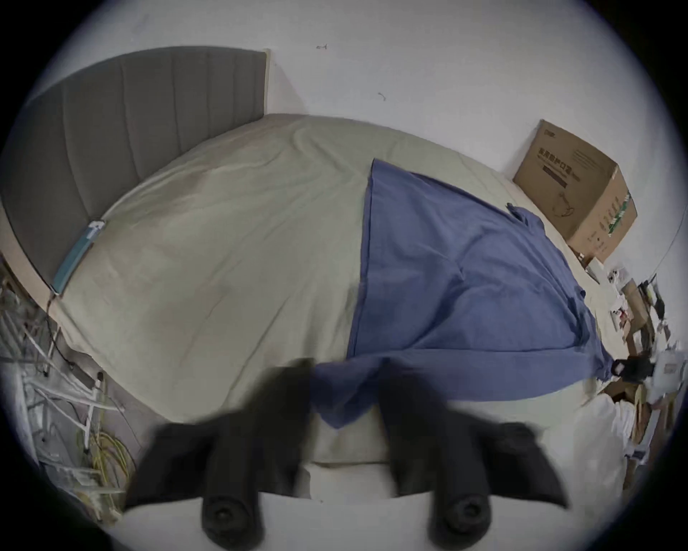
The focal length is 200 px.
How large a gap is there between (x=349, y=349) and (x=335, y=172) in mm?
320

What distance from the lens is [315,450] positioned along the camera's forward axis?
100 mm

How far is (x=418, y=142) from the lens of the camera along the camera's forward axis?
2.359ft

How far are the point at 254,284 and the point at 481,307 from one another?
0.243 metres

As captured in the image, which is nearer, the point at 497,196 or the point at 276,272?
the point at 276,272

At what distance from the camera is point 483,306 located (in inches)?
7.89

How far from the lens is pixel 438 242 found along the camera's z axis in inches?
9.99

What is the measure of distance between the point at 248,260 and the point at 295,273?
0.169ft

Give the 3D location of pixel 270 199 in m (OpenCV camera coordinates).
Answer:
(-0.105, -0.108, 0.264)

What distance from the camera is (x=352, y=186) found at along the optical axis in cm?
32.2

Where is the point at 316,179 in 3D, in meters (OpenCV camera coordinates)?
(-0.047, -0.166, 0.321)

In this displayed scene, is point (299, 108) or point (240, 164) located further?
point (299, 108)

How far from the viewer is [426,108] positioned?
29.20 inches

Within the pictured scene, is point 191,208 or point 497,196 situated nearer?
point 191,208

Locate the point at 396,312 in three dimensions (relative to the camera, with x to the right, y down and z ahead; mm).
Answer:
(46, 32, 176)

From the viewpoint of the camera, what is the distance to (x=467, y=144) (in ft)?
2.743

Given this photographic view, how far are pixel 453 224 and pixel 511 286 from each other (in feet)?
0.443

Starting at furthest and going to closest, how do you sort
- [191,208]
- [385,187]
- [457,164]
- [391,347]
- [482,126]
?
[482,126] > [457,164] > [385,187] > [191,208] > [391,347]

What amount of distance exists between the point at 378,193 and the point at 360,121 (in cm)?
82.5

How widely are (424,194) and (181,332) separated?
40.3 cm

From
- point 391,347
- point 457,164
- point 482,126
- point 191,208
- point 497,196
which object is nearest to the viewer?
point 391,347

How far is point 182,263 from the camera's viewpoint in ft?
0.575

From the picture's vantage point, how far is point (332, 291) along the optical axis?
187 mm
